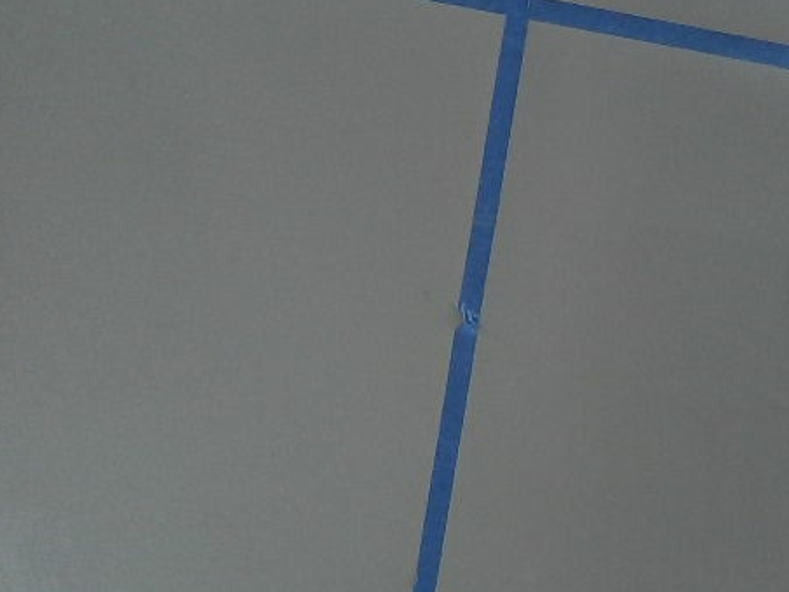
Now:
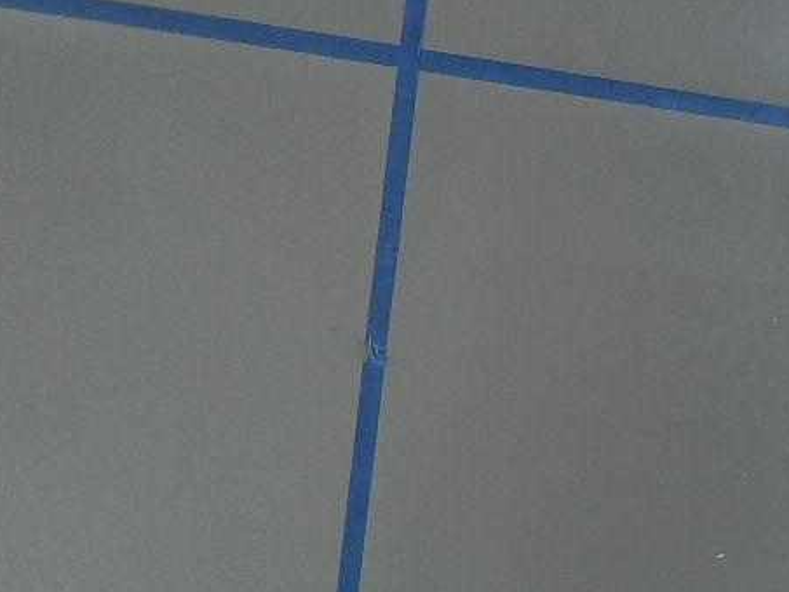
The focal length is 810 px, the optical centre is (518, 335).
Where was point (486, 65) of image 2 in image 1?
[601, 15]
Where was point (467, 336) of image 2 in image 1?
[566, 307]
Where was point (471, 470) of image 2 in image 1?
[562, 449]
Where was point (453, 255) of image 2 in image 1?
[555, 219]
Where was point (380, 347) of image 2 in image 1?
[473, 314]
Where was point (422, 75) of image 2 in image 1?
[532, 25]
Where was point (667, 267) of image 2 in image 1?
[783, 241]
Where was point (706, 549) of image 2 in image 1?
out of view
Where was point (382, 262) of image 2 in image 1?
[480, 224]
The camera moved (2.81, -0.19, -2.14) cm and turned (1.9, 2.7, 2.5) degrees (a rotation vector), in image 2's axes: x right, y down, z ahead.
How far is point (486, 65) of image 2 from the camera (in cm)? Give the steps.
Match in image 1: (601, 15)
Lens distortion: small
Corrected for the turn = (601, 15) rotated by (-1.9, -2.7, -2.5) degrees = (549, 44)
Shift in x = 549 - 486 = 63 px
Pixels from centre = 549 - 518 = 31 px
Depth = (focal length · move right - pixels from centre · move ahead) / shift = (810 · 2.81 - 31 · (-2.14)) / 63 = (2276.1 - (-66.34)) / 63 = 2342.44 / 63 = 37.2 cm
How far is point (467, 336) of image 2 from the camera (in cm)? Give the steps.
Match in image 1: (566, 307)
Lens distortion: small
Corrected for the turn = (566, 307) rotated by (-1.9, -2.7, -2.5) degrees = (527, 333)
Shift in x = 527 - 467 = 60 px
Pixels from centre = 527 - 518 = 9 px
Depth = (focal length · move right - pixels from centre · move ahead) / shift = (810 · 2.81 - 9 · (-2.14)) / 60 = (2276.1 - (-19.26)) / 60 = 2295.36 / 60 = 38.3 cm
